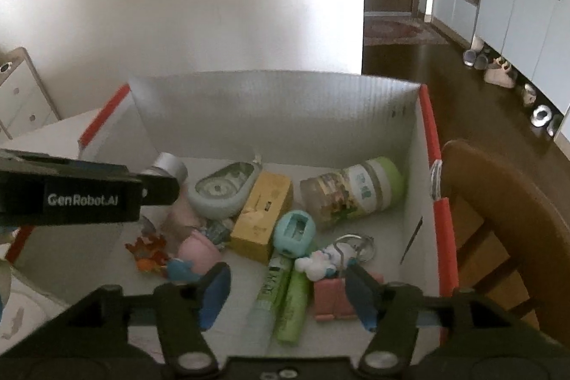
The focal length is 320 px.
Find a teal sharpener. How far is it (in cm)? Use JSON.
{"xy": [294, 230], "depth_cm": 23.9}
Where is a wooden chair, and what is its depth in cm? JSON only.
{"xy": [551, 229], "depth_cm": 21.9}
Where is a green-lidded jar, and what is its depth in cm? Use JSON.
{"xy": [356, 189], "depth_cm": 24.6}
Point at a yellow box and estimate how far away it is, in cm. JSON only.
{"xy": [260, 220], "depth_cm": 24.6}
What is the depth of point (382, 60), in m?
1.925
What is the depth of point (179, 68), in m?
1.057
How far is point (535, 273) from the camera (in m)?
0.239
